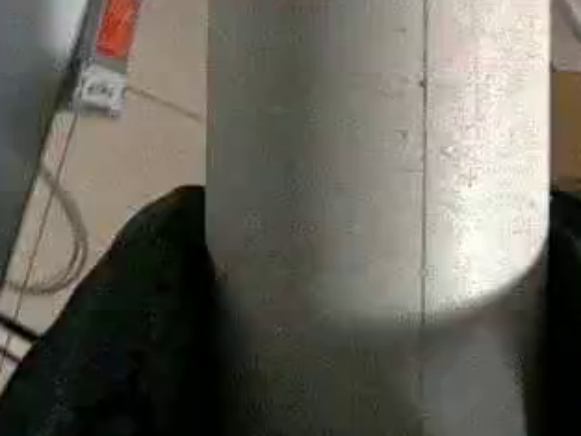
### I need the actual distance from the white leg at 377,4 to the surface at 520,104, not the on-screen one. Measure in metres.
0.019m

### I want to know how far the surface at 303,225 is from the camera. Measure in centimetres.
7.5cm

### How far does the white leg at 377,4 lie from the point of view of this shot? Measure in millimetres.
71mm

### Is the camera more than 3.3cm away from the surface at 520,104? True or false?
True

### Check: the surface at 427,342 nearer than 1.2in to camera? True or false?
False

